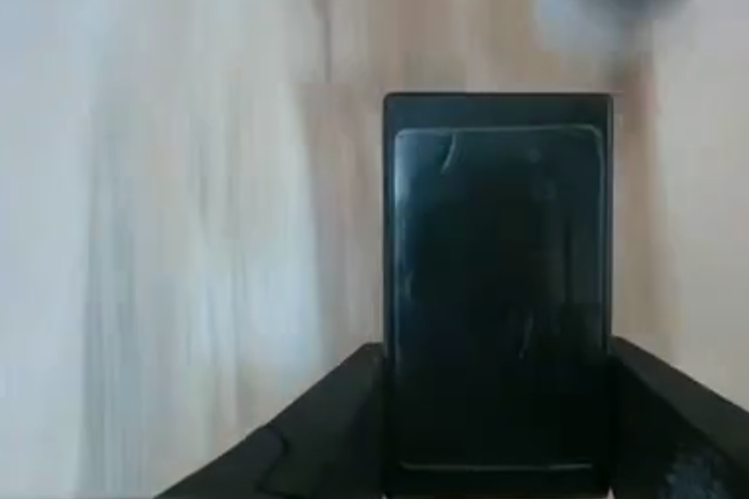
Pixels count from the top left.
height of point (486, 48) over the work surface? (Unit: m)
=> It's 0.000 meters up.
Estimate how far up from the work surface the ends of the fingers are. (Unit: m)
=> The drop is 0.036 meters.
